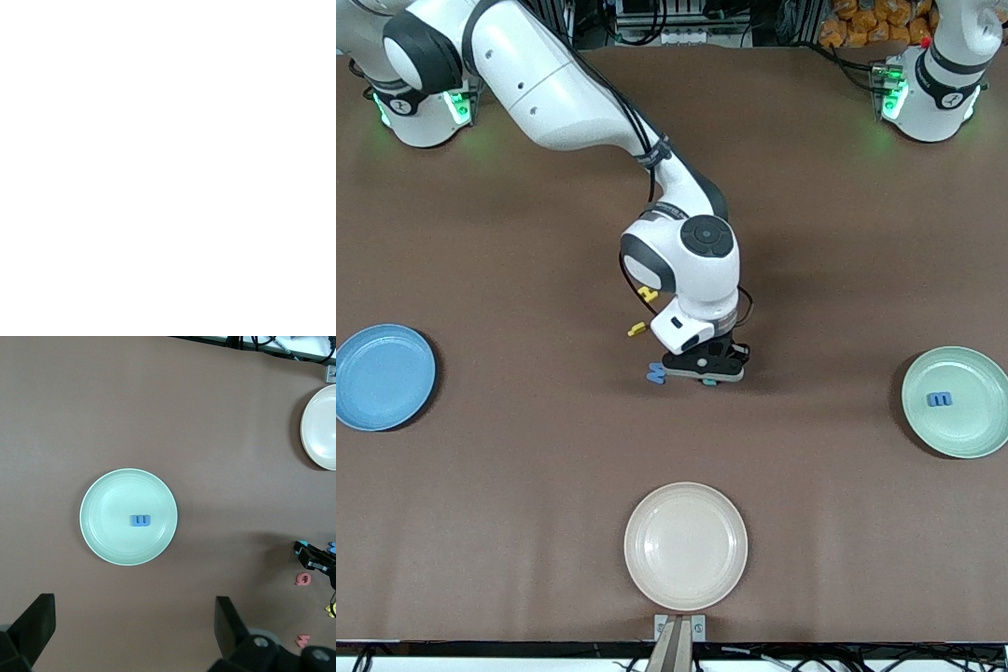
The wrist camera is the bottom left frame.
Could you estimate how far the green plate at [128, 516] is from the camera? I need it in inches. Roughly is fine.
approx. 22 in
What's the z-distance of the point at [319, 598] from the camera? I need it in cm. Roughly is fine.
approx. 71 cm
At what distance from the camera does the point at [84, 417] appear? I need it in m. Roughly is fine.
approx. 0.54 m
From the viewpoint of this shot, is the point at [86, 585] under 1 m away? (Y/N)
Y
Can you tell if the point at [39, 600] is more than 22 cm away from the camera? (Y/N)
N
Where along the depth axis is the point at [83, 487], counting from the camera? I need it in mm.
approx. 546 mm
